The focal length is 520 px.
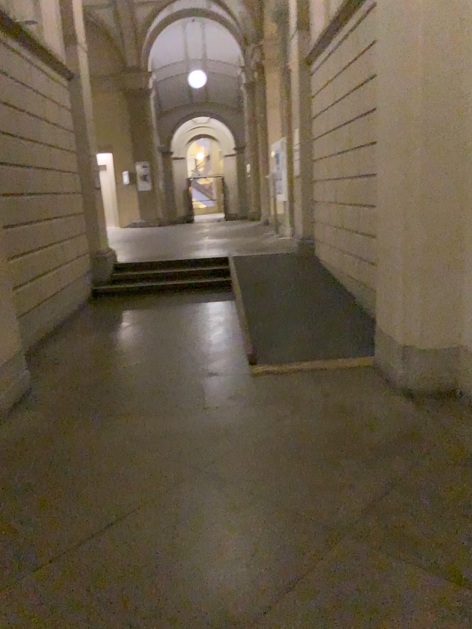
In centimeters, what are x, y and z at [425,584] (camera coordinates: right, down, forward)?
(67, 97, 183)

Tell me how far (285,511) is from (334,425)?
902 millimetres

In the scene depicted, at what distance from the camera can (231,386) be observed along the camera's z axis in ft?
12.5

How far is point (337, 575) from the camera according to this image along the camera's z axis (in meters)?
1.89

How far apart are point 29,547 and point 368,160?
13.3ft

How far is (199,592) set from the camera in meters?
1.84

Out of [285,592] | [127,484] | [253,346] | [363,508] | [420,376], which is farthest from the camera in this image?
[253,346]

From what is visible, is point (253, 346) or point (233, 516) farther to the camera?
point (253, 346)

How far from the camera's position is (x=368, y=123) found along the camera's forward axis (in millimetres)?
4637

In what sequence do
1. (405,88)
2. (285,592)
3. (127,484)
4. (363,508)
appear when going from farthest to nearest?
(405,88), (127,484), (363,508), (285,592)

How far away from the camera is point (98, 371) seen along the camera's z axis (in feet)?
14.1

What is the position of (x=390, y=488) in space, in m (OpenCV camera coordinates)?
(0.72, 0.83, 2.39)

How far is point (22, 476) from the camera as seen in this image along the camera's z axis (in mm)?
2719

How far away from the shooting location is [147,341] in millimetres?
4988

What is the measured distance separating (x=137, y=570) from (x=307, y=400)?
1768 mm

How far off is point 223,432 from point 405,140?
2074 millimetres

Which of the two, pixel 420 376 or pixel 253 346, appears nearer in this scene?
pixel 420 376

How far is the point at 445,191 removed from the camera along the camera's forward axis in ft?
10.3

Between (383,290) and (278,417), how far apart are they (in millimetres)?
1106

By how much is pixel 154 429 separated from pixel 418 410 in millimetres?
1623

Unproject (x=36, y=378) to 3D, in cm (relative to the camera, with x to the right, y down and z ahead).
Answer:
(-161, 57, 423)

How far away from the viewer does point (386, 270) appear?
345 centimetres

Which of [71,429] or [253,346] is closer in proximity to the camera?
[71,429]
